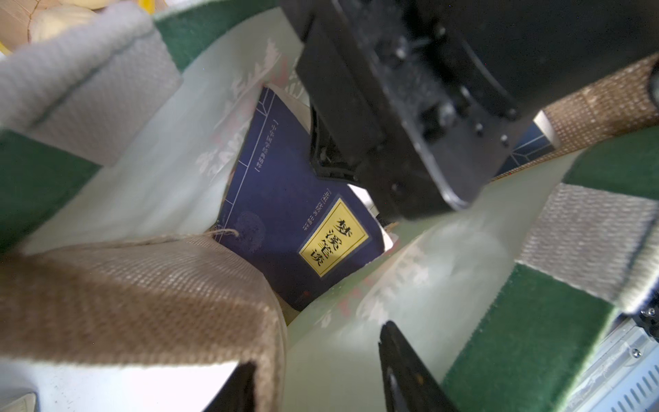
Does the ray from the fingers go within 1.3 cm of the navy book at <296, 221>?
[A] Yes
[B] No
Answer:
[B] No
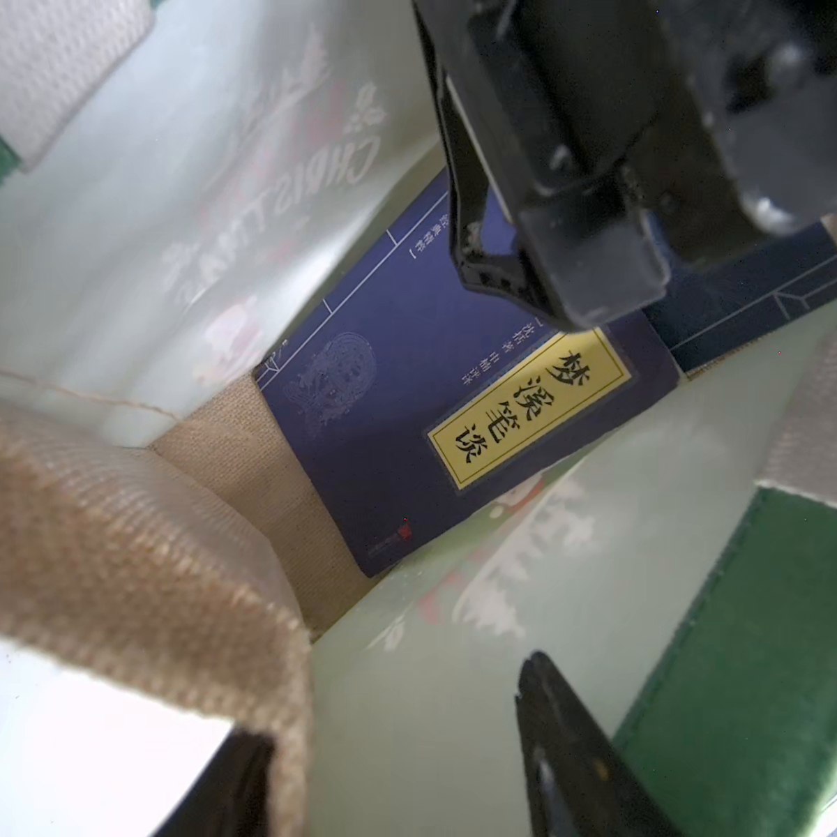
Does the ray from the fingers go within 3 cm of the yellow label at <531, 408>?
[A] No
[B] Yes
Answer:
[A] No
